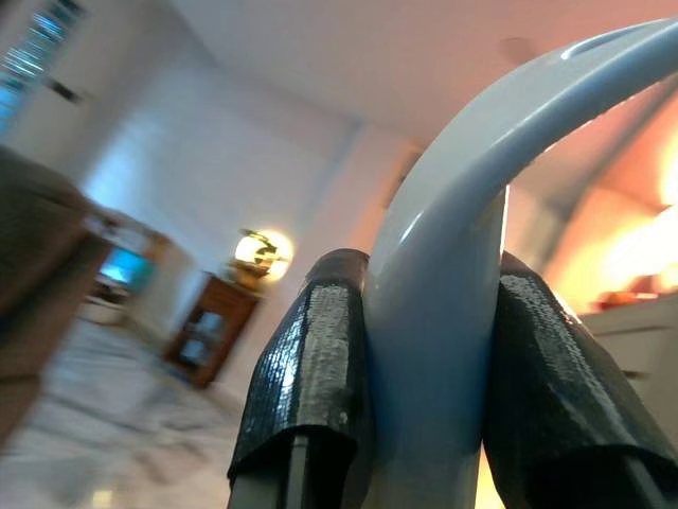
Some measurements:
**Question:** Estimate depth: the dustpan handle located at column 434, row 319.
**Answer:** ~6.3cm

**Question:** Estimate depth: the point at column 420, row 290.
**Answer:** ~6.2cm

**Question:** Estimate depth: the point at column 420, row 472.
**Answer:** ~7.3cm

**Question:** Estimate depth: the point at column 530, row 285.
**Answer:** ~7.2cm

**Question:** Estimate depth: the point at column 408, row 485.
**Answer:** ~7.5cm

